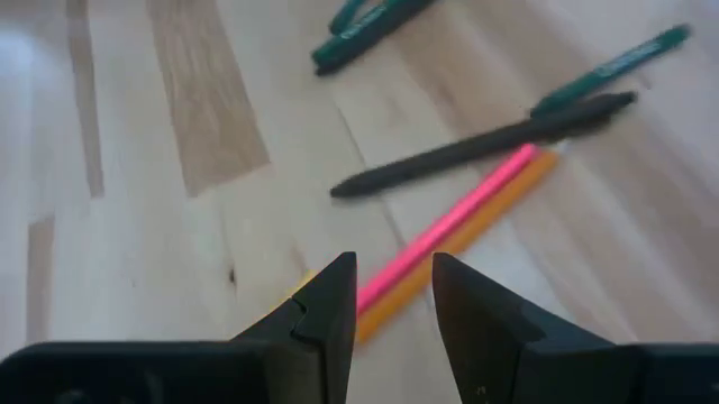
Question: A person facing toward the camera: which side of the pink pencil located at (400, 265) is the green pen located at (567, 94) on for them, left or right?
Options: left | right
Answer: left

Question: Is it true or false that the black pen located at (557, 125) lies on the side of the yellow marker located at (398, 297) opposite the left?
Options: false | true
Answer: true

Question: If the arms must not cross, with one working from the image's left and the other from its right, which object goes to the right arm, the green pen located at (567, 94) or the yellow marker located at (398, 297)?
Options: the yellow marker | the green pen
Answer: the green pen

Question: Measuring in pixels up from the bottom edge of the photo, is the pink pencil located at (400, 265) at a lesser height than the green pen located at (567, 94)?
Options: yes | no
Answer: yes

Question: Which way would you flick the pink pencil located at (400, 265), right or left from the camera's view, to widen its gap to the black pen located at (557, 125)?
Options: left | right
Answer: left

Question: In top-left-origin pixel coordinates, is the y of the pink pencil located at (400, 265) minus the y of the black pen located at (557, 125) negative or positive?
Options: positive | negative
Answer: positive

